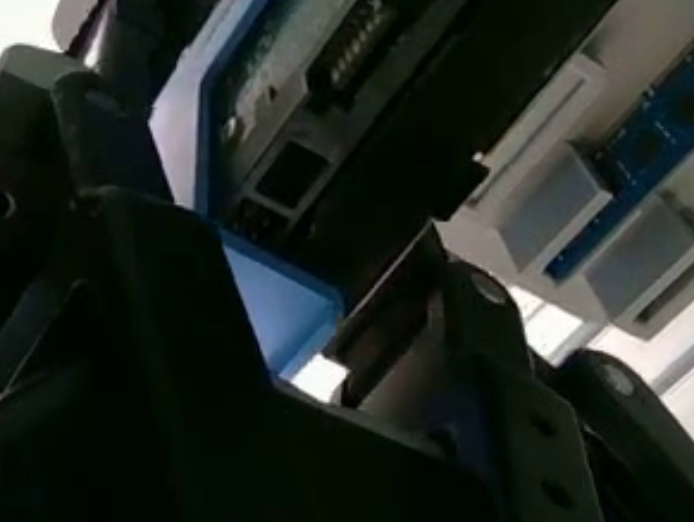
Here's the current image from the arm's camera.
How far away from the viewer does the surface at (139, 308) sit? 8.3 centimeters
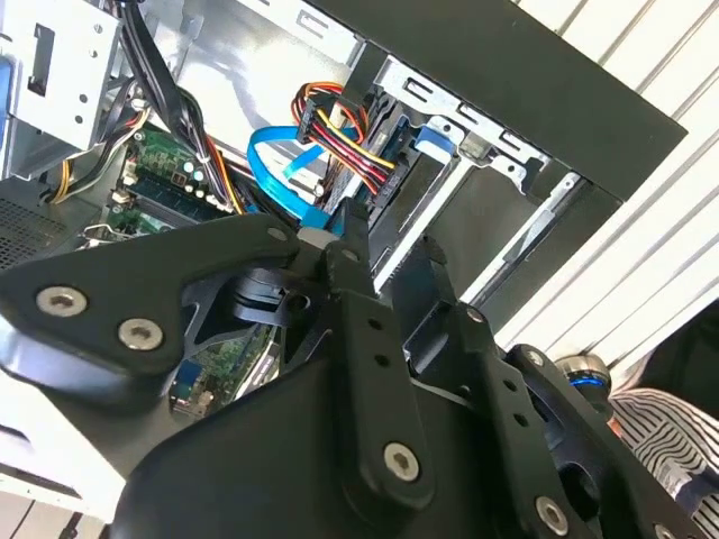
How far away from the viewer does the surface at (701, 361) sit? 68.0 centimeters
